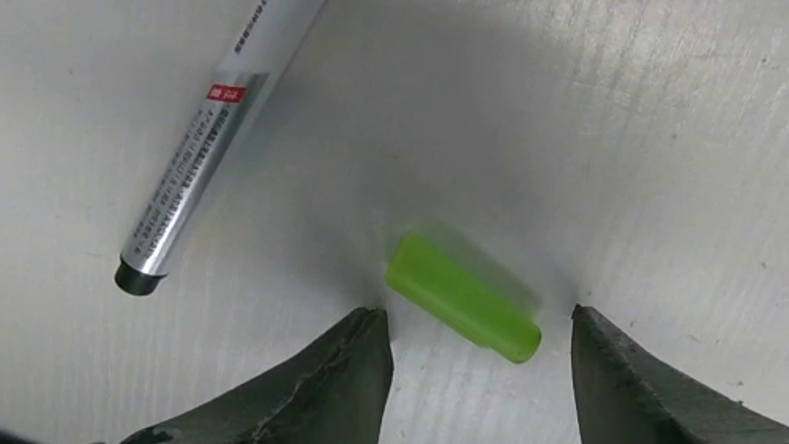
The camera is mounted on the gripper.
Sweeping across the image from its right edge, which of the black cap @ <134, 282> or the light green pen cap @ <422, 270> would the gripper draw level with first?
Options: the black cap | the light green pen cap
the light green pen cap
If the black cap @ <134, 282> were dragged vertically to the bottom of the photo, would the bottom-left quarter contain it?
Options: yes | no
yes
